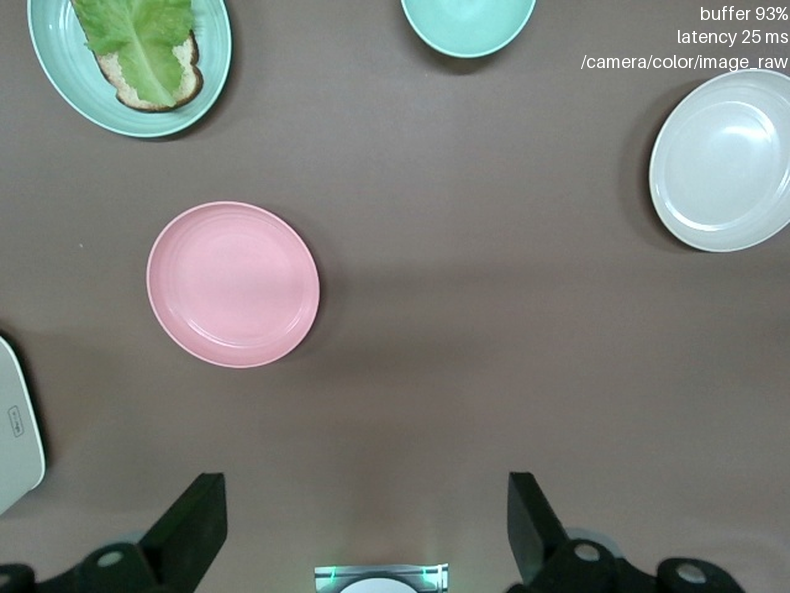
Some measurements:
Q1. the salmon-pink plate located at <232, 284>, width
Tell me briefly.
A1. Somewhere near 19.7 centimetres.

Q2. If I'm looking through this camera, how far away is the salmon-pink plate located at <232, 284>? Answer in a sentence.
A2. It's 57.2 centimetres away.

